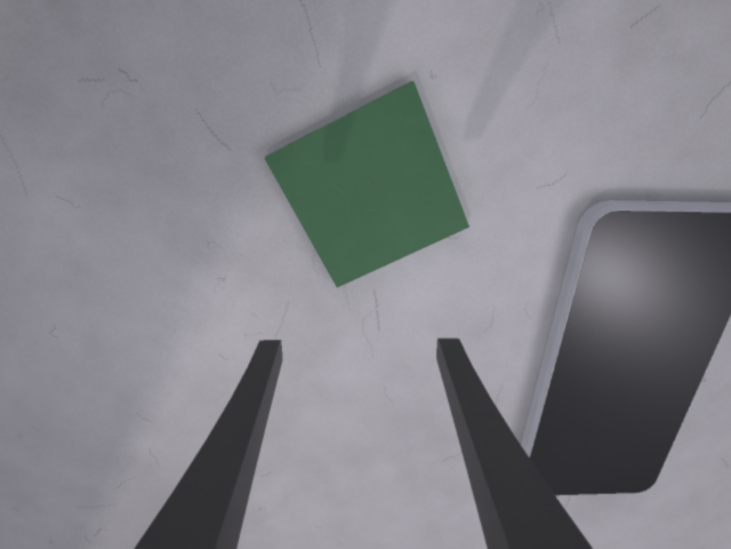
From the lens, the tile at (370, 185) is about 0.158 metres away.
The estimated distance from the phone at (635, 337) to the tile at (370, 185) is 0.131 metres.
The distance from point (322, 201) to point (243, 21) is 0.061 metres.
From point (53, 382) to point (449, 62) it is 0.201 metres.
